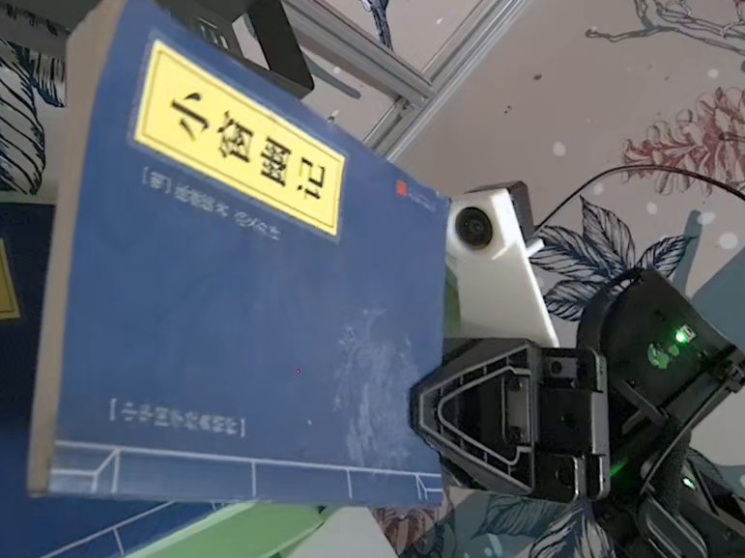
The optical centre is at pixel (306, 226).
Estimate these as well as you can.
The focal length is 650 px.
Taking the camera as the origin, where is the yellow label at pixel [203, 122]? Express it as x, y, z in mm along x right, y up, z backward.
(-29, 26, -186)
